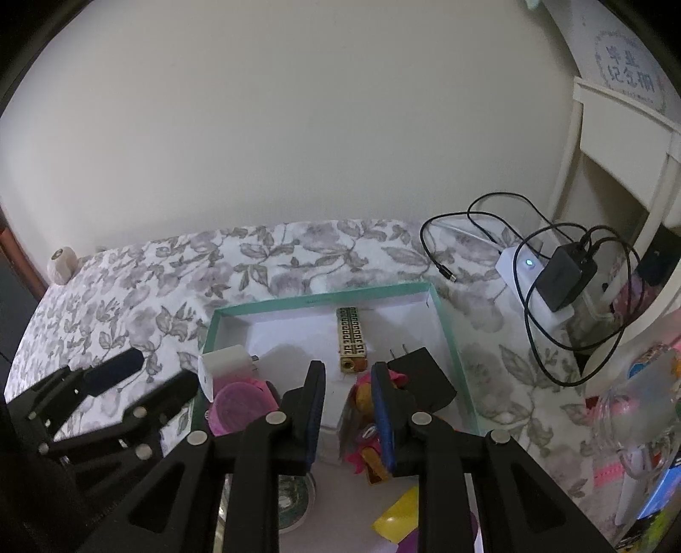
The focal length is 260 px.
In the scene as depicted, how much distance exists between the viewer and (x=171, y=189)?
0.387 meters

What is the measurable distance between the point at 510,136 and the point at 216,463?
18.17 inches

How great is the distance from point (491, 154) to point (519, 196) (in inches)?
3.61

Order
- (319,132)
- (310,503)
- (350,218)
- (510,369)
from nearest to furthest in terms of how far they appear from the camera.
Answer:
1. (310,503)
2. (510,369)
3. (319,132)
4. (350,218)

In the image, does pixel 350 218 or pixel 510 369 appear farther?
pixel 350 218

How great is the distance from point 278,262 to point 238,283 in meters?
0.061

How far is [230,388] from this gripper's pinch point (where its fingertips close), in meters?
0.103

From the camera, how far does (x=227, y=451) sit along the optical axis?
0.213 feet

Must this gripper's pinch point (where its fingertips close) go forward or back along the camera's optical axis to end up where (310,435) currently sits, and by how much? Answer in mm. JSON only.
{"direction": "back", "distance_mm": 52}

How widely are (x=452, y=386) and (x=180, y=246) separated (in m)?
0.466

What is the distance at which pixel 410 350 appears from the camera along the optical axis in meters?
0.238

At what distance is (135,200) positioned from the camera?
400 mm

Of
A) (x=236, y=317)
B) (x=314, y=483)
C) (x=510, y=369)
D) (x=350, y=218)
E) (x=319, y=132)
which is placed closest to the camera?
(x=314, y=483)

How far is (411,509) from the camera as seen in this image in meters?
0.117

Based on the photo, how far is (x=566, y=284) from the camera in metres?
0.186

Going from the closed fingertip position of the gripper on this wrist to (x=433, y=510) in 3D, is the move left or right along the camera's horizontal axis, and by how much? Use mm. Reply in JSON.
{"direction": "right", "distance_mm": 19}

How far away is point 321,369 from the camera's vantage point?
112 mm

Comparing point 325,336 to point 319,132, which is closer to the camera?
point 325,336

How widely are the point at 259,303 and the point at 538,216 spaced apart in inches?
18.52

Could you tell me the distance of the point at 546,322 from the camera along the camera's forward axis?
219 mm

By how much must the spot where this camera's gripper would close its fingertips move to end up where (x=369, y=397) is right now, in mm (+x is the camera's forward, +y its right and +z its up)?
(33, 15, -27)

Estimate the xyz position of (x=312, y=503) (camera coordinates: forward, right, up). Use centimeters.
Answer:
(14.9, -2.4, -15.0)

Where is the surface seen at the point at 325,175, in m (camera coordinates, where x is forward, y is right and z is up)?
(0.370, -0.030, 0.192)

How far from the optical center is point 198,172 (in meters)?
0.363

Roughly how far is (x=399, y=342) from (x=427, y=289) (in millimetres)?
62

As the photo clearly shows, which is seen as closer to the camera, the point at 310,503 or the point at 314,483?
the point at 310,503

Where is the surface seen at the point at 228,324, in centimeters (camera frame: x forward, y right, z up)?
(26.7, -12.7, -2.7)
